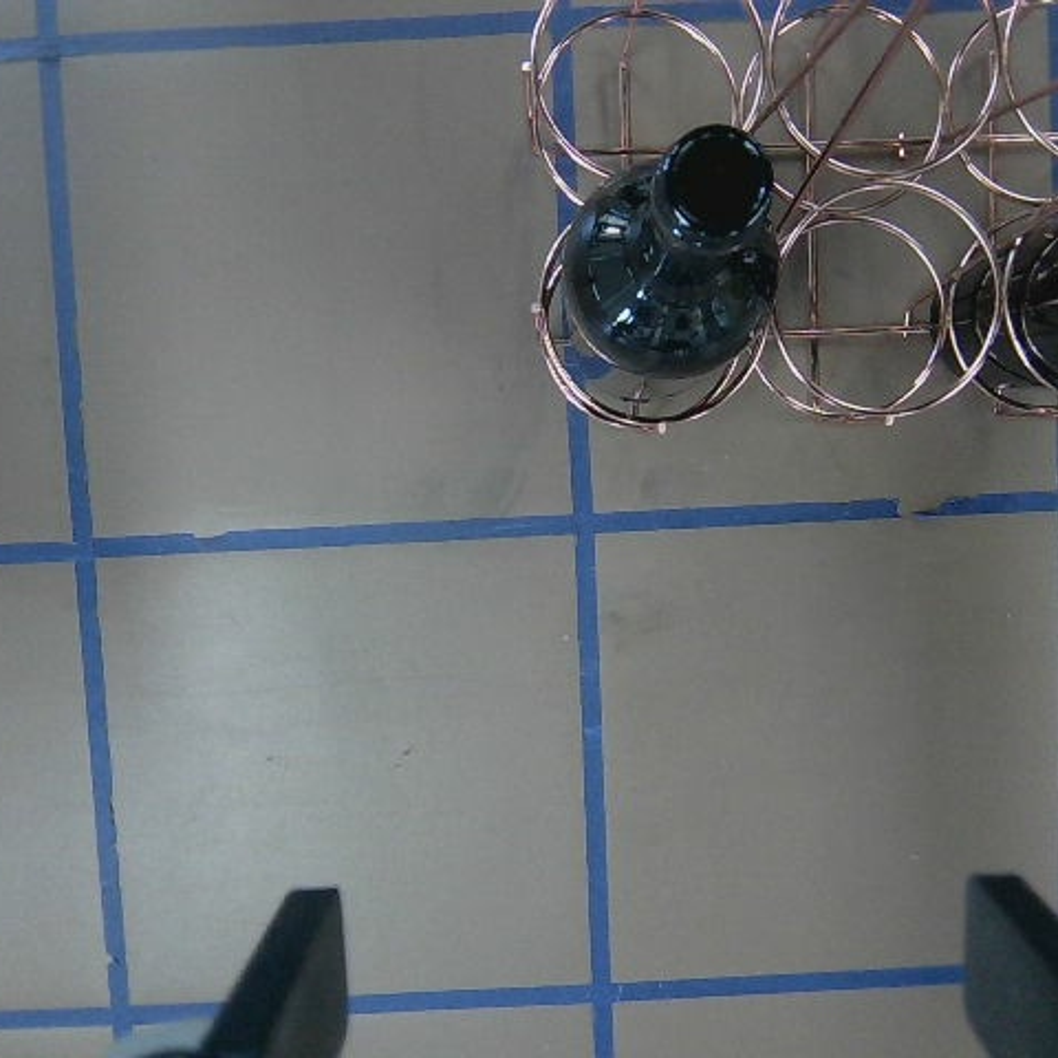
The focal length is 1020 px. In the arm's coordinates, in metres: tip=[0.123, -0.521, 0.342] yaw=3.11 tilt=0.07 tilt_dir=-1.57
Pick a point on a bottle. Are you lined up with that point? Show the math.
Bottle: pixel (671, 247)
Spot straight below the gripper: (600, 632)
Offset right in the picture ≈ 0.014 m
Offset up in the picture ≈ 0.128 m
Picture right, in the arm's axes = (cos(yaw), sin(yaw)) = (cos(3.11), sin(3.11)) = (-1.000, 0.032)
Picture up, in the arm's axes = (-sin(yaw), cos(yaw)) = (-0.032, -1.000)
Move = offset right × picture right + offset up × picture up = 0.014 × (-1.000, 0.032) + 0.128 × (-0.032, -1.000) = (-0.018, -0.128) m
Target = tip + move = (0.123, -0.521) + (-0.018, -0.128) = (0.105, -0.649) m
Length of the move = √((-0.018)² + (-0.128)²) = 0.129 m
Lined up (within 0.02 m)? 0.129 ≥ 0.02, so no
